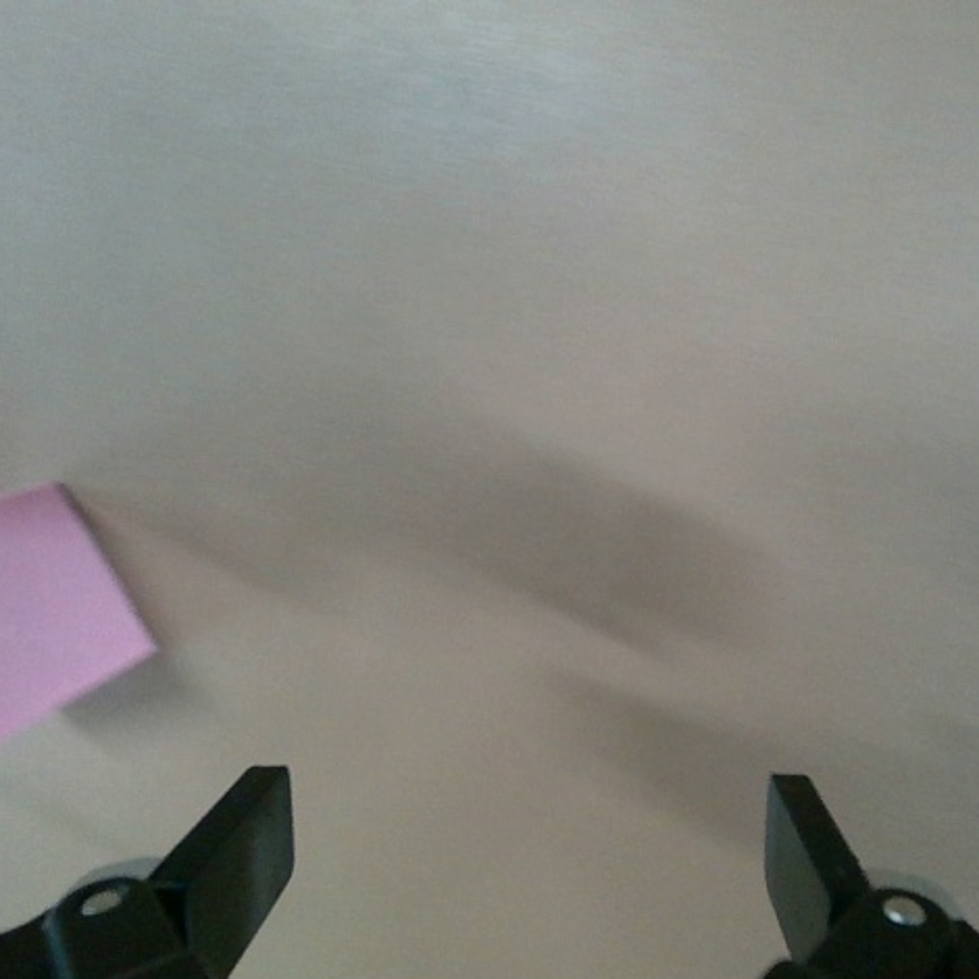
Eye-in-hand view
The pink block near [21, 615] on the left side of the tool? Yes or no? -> Yes
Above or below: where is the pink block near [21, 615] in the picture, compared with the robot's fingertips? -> Above
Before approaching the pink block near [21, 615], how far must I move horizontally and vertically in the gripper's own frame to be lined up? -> Left: 151 mm; up: 26 mm
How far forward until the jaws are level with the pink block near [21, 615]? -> Around 69 mm
